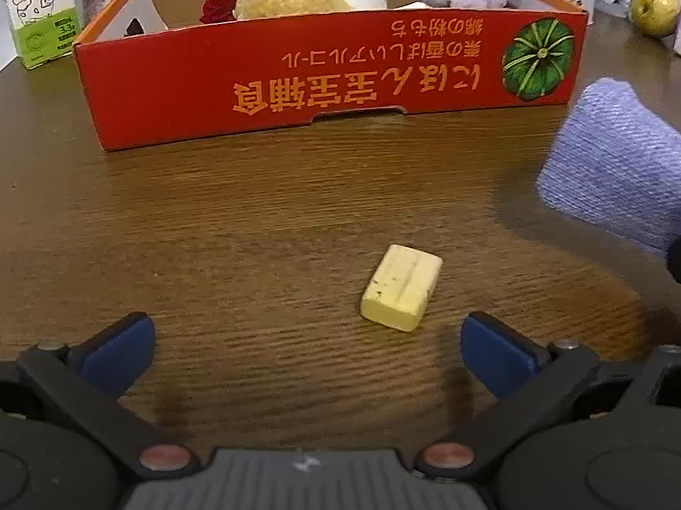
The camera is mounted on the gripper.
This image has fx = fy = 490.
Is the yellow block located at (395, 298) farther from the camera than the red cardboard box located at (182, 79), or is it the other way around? That's the red cardboard box.
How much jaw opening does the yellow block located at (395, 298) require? Probably around 0.9 inches.
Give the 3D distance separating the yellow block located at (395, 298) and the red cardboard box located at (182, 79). 6.8 inches or so.
